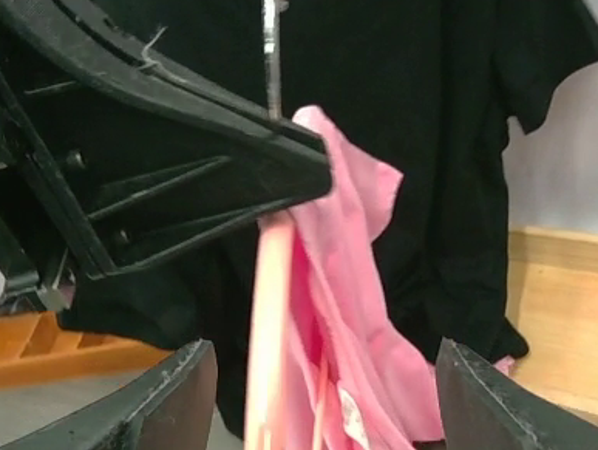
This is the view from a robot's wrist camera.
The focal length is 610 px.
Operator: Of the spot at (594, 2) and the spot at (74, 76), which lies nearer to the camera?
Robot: spot at (74, 76)
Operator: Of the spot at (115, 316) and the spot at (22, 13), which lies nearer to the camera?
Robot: spot at (22, 13)
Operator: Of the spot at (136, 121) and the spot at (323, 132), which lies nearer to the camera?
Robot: spot at (136, 121)
